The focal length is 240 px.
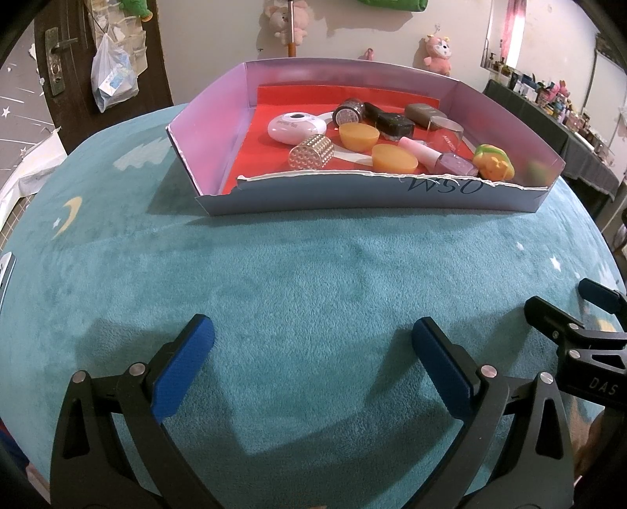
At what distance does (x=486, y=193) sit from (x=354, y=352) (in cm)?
14.1

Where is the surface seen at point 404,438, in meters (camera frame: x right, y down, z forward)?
(0.041, 0.083, 0.077)

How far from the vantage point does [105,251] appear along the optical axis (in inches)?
5.29

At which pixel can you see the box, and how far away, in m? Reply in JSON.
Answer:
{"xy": [376, 196], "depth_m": 0.140}

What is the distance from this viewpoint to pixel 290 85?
0.25 m

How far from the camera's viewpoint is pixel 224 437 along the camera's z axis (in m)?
0.08

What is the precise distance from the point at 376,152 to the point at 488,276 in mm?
121

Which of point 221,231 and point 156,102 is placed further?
point 156,102

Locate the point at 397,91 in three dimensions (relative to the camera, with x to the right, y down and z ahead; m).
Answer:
(0.118, -0.219, 0.266)

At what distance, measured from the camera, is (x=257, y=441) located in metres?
0.08

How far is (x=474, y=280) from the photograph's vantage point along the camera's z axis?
125 mm

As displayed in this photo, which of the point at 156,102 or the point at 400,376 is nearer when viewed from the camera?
the point at 400,376

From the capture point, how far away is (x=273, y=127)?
0.640ft

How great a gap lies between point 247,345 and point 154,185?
168 mm

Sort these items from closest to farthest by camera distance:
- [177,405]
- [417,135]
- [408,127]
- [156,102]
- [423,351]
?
[177,405]
[423,351]
[408,127]
[417,135]
[156,102]

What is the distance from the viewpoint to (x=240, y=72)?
21.8 cm

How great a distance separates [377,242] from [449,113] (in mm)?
309

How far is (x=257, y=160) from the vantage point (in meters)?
0.19
